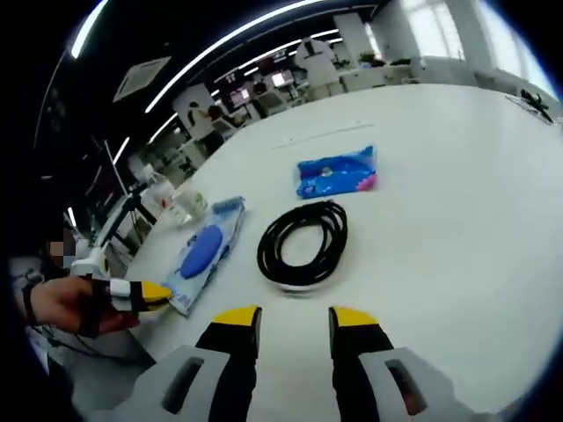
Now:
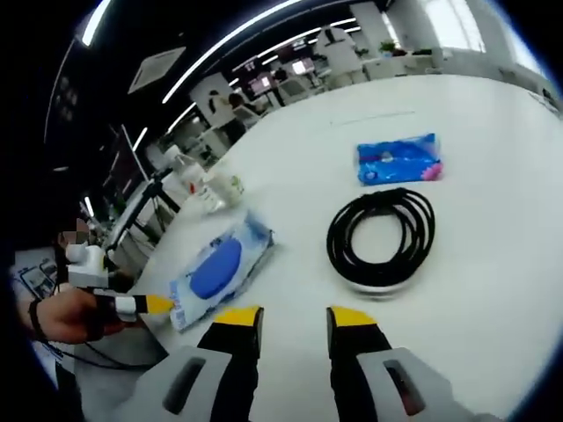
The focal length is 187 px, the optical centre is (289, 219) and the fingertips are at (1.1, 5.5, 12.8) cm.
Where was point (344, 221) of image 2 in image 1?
[275, 232]
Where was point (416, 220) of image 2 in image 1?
[336, 228]
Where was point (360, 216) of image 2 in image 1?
[289, 228]
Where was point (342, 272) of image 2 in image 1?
[270, 275]
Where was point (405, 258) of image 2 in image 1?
[321, 262]
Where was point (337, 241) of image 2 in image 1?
[267, 249]
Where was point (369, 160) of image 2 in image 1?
[309, 175]
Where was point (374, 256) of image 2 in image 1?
[299, 260]
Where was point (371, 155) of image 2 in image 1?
[312, 171]
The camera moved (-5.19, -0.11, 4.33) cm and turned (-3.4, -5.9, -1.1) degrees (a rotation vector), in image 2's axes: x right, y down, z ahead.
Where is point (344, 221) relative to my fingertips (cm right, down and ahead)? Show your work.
Same point in image 1: (275, 232)
Lens distortion: small
Without the rotation = (275, 232) rotated by (3.4, 5.9, 1.1) degrees = (294, 221)
Shift in x = 294 - 344 = -50 px
Pixels from centre = 294 - 289 = 5 px
Depth = (focal length * move right - pixels from centre * move ahead) / shift = (187 * (-5.19) - 5 * 4.33) / (-50) = (-970.53 - 21.65) / (-50) = -992.18 / (-50) = 19.8 cm
Right of the camera ~ 6.0 cm
Down from the camera ~ 0.3 cm
Offset = (right, down, depth) - fingertips = (6.0, 0.3, 19.8) - (1.1, 5.5, 12.8) = (4.9, -5.2, 7.0) cm
If I closed now, would that point be between the fingertips? no
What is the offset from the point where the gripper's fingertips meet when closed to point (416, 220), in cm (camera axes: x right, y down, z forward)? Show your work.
Same point in image 1: (336, 228)
Lens distortion: too large to triangulate
Depth ~ 15.3 cm
Right of the camera ~ 12.5 cm
Down from the camera ~ 0.1 cm
Offset = (right, down, depth) - fingertips = (12.5, 0.1, 15.3) - (1.1, 5.5, 12.8) = (11.4, -5.4, 2.5) cm
If I closed now, would that point be between the fingertips? no
